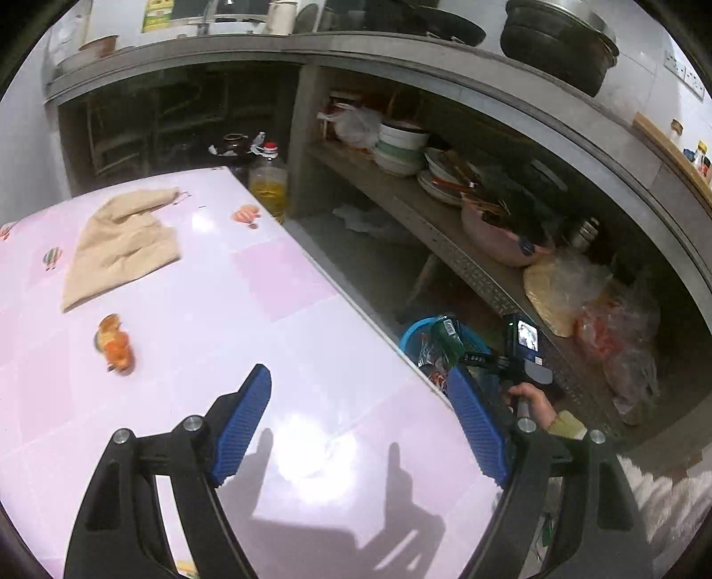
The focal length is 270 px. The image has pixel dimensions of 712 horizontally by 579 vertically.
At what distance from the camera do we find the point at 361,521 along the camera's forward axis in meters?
0.129

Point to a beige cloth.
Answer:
(120, 245)

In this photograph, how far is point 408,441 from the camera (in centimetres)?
17.4

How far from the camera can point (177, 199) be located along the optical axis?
0.985 feet

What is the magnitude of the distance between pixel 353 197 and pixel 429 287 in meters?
0.669

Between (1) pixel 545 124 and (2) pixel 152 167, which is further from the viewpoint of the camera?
(2) pixel 152 167

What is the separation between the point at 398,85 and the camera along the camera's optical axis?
0.827 metres

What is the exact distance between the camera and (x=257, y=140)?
94.4 centimetres

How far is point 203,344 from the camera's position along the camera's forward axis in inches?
7.35

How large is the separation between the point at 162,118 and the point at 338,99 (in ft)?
2.761

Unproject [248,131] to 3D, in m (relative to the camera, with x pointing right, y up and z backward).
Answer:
(-0.552, 0.870, -1.137)

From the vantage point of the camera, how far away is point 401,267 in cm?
105.1

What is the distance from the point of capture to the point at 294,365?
0.196m

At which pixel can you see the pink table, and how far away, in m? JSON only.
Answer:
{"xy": [289, 276], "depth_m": 0.255}

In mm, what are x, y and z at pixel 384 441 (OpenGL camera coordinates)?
(20, -98, -171)

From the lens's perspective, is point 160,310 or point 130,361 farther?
point 160,310

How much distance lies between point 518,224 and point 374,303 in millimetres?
528

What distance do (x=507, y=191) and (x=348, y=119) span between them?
0.553 metres

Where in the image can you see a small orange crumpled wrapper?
(115, 343)

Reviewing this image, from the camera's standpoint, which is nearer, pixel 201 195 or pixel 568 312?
pixel 201 195
